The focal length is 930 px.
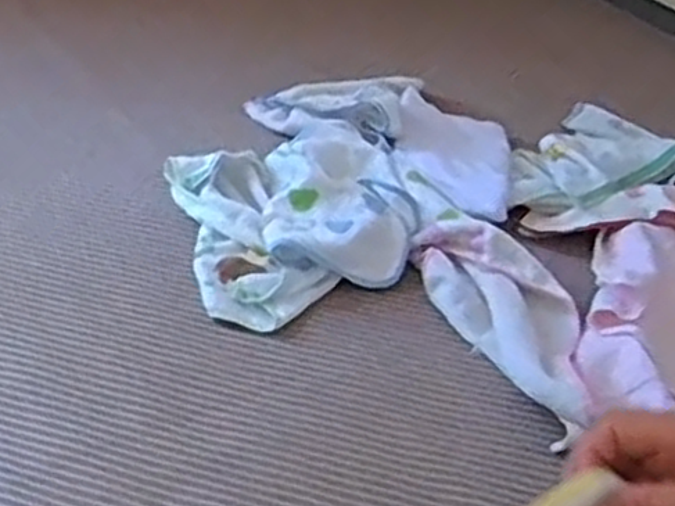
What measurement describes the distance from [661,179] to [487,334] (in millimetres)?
398

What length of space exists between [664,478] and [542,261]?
0.58m

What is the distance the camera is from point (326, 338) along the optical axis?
92.5 centimetres

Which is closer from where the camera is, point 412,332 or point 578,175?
point 412,332

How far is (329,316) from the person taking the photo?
948mm

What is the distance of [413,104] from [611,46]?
61.8 centimetres

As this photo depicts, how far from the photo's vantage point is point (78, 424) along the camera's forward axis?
0.81 metres

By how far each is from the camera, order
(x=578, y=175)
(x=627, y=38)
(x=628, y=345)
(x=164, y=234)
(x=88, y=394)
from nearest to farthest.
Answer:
1. (x=88, y=394)
2. (x=628, y=345)
3. (x=164, y=234)
4. (x=578, y=175)
5. (x=627, y=38)

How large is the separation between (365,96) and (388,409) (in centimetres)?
50.1

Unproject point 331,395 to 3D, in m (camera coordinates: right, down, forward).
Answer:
(-0.006, 0.134, 0.874)

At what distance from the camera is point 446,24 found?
185.5 centimetres

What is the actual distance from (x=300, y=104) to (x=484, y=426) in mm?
534

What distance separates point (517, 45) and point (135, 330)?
3.703 ft

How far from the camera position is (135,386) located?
850mm

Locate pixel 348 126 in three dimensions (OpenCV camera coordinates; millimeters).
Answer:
(13, -154, 1159)

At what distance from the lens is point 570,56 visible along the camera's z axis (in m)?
1.73

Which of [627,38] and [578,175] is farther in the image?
[627,38]

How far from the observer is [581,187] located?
1.13 m

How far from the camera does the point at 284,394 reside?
0.86 metres

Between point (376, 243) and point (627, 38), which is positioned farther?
point (627, 38)

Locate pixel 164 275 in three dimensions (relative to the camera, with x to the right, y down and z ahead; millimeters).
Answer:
(-183, 23, 975)

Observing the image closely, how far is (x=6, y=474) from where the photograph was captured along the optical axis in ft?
2.50

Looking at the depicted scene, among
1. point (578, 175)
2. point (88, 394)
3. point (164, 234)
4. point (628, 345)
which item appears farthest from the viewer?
point (578, 175)
